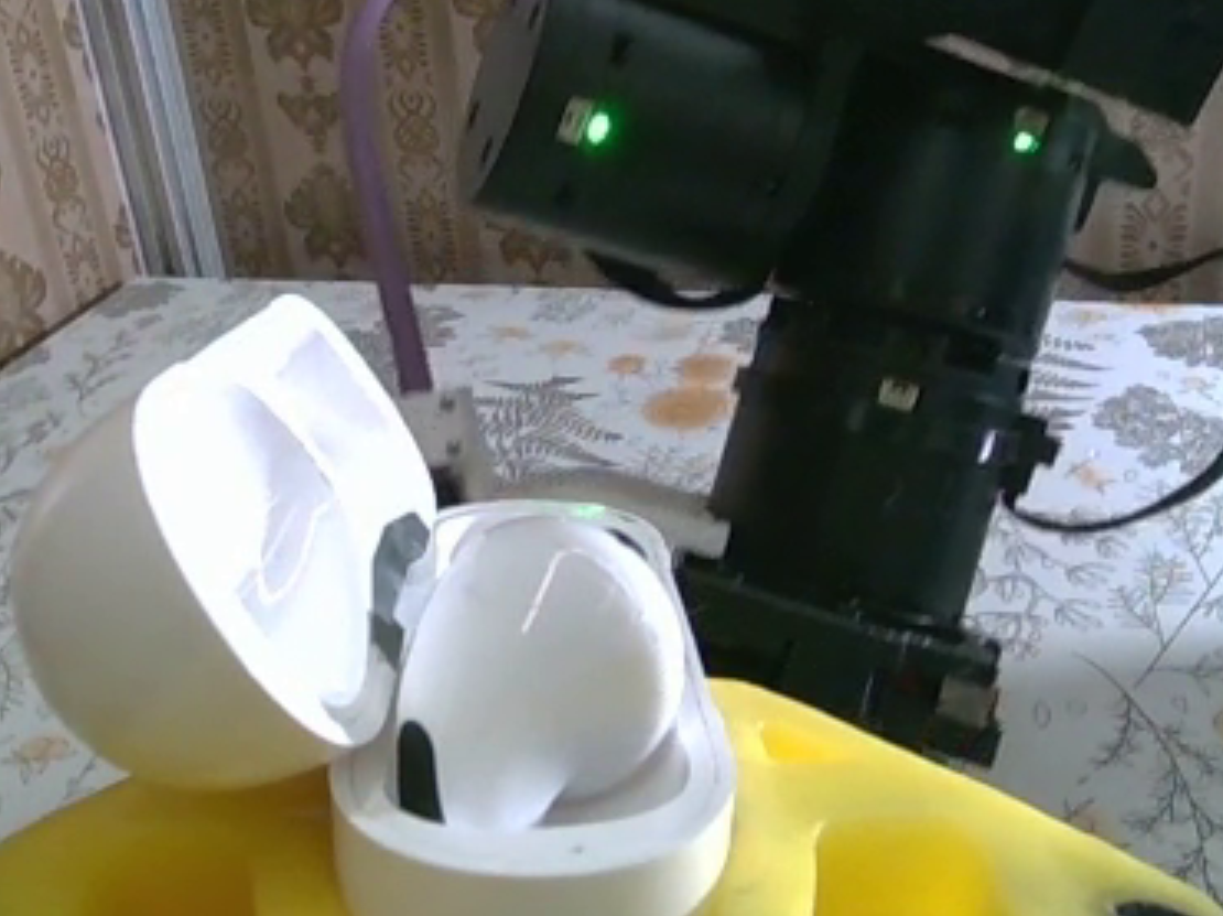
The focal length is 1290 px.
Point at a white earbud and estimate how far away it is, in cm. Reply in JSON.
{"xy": [540, 689], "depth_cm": 6.9}
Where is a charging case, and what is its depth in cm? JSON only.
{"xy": [229, 633], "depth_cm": 5.8}
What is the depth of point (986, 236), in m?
0.249
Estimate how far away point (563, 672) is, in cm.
7.0
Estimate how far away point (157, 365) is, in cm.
71.9
